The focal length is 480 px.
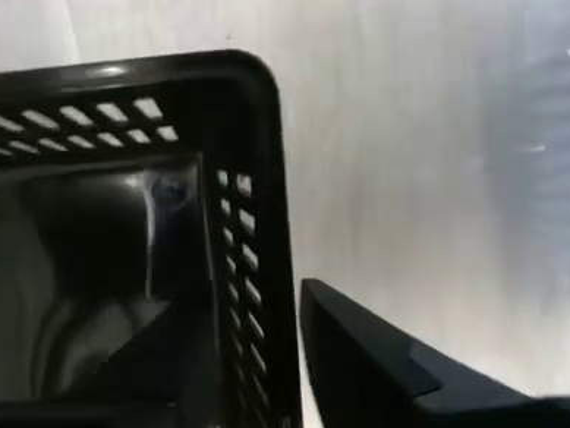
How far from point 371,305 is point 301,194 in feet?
0.118

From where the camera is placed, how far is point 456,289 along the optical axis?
0.135 m

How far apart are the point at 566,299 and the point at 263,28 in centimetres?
10.9

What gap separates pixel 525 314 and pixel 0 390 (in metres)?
0.149

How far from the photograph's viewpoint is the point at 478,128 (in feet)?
0.426

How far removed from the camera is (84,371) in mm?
129

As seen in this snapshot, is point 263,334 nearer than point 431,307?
Yes

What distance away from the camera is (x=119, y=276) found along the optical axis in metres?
0.128

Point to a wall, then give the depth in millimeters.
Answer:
[255, 301], 114 millimeters

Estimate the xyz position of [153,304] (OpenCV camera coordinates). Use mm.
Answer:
(-37, 25, 130)

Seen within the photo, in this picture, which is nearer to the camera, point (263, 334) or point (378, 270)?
point (263, 334)

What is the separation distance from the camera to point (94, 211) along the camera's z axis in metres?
0.124

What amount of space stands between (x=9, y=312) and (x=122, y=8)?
3.46 inches

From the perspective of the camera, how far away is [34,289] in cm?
12.5

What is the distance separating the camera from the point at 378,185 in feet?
0.424

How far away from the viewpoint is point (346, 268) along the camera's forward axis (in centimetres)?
13.1

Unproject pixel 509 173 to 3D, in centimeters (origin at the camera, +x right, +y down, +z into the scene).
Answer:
(5.8, -1.0, 13.2)
